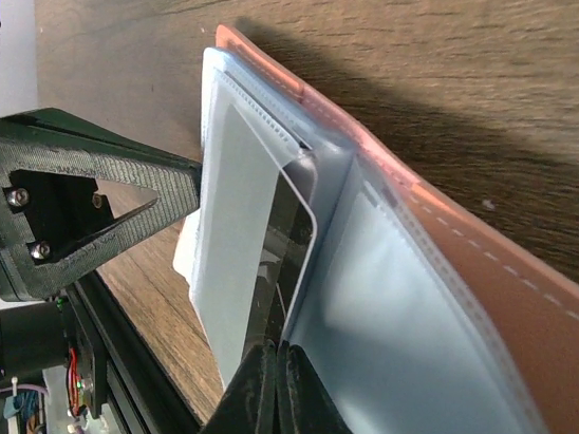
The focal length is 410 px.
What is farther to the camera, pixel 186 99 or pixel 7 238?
pixel 186 99

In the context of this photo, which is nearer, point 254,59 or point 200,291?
point 254,59

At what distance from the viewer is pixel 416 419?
0.079 meters

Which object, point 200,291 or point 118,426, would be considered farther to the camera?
point 118,426

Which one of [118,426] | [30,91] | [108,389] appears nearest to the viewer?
[118,426]

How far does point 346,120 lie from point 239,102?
0.032 metres

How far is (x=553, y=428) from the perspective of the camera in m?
0.064

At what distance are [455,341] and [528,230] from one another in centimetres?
2.3

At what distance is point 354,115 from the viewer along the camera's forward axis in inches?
4.04

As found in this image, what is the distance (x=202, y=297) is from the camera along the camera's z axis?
14.7cm

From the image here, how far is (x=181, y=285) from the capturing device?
19.5 cm

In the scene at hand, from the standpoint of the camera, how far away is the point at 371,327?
8.6 cm

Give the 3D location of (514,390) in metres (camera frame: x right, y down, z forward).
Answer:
(0.036, 0.028, 0.066)

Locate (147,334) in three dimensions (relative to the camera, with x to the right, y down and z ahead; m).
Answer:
(-0.085, 0.070, 0.240)

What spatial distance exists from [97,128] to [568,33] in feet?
0.480

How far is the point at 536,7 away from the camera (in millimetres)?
70

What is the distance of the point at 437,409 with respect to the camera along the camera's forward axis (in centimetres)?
7.5

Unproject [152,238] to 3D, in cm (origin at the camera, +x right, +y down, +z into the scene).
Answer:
(-7.5, 1.2, 22.2)

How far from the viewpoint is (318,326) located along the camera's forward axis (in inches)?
3.86

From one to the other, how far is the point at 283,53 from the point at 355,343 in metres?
0.085

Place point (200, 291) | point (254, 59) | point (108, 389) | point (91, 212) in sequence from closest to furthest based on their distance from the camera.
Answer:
1. point (254, 59)
2. point (200, 291)
3. point (91, 212)
4. point (108, 389)

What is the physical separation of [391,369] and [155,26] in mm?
190

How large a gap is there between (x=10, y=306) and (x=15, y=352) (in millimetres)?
49
